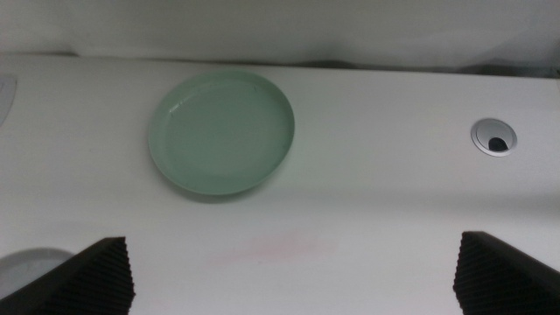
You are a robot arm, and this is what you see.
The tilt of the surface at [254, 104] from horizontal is 3 degrees.
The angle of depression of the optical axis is 59 degrees.
